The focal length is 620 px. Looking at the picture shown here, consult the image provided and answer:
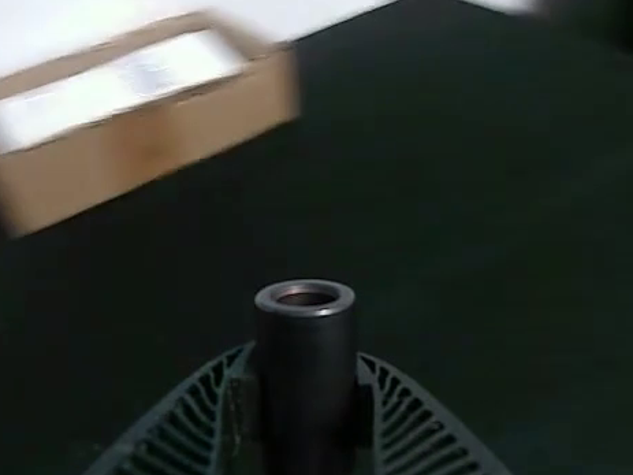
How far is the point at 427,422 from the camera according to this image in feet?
0.342

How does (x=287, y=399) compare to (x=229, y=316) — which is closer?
(x=287, y=399)

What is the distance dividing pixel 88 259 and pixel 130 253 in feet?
0.086

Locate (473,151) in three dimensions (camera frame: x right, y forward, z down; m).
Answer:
(0.106, 0.421, -0.058)

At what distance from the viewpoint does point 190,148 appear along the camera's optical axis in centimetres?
44.9

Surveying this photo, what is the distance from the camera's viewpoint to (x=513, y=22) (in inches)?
22.14

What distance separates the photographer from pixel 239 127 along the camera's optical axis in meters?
0.465

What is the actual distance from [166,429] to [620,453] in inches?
8.55

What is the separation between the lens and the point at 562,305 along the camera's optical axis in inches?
12.27

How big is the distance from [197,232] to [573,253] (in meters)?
0.222

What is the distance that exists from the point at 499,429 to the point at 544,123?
0.248m

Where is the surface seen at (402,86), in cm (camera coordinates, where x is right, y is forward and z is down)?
(6.8, 49.7, -11.9)

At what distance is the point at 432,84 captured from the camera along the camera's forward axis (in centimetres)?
49.6

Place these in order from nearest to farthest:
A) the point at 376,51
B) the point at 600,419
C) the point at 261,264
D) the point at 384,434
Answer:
the point at 384,434
the point at 600,419
the point at 261,264
the point at 376,51

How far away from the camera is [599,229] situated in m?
0.350

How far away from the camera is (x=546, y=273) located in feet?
1.082

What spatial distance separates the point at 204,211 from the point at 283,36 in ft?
0.812

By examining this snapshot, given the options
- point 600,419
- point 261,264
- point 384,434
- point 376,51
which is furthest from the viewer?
point 376,51

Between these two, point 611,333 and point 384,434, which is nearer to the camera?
point 384,434

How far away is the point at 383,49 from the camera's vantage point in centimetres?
55.2

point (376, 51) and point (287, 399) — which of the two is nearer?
point (287, 399)

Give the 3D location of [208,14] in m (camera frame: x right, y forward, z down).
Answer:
(-0.091, 0.532, -0.187)

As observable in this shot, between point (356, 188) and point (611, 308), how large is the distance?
0.169 metres
